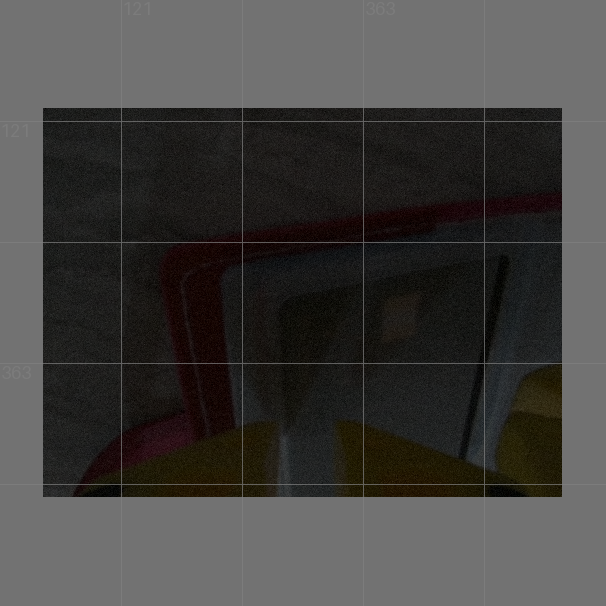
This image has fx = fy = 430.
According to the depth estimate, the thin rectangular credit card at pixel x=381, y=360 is 99 millimeters from the camera.
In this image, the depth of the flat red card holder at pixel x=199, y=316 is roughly 83 millimeters.
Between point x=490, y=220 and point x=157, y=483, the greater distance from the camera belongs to point x=490, y=220.
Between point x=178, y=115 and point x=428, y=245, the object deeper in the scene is point x=428, y=245.
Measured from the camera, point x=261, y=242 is 81 millimeters away.
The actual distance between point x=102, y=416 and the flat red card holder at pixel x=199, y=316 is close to 32 millimeters.
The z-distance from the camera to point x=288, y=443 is 100 millimeters.
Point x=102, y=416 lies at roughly 91 millimeters from the camera.
